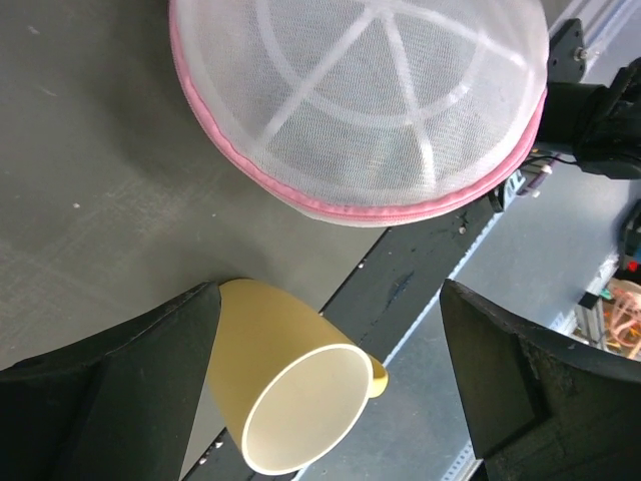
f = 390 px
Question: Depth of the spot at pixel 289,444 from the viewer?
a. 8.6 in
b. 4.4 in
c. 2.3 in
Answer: a

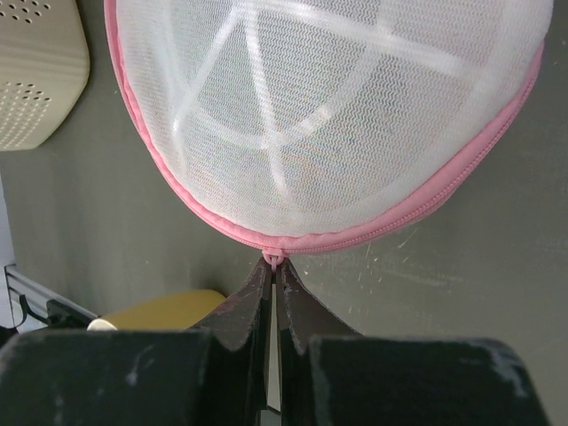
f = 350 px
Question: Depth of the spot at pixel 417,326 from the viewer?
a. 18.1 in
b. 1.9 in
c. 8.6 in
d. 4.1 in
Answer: c

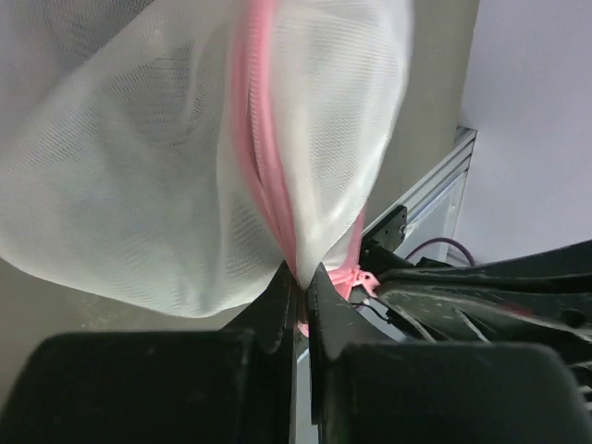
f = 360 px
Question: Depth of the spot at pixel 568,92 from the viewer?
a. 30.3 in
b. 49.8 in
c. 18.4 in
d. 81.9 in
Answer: c

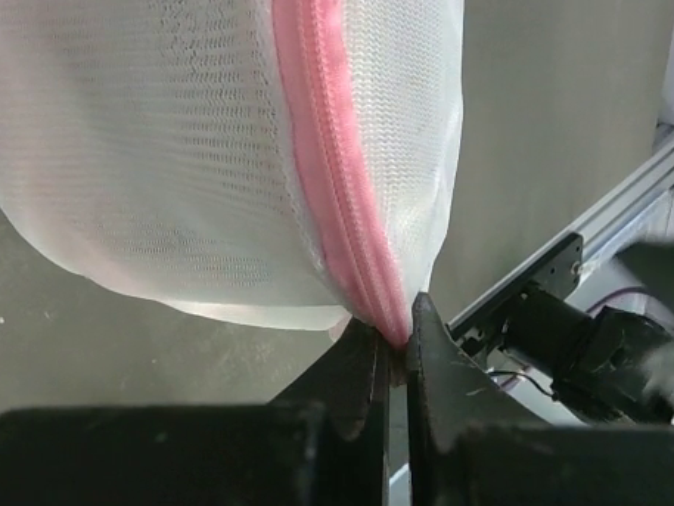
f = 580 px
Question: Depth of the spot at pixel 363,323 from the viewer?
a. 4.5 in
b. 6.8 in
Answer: a

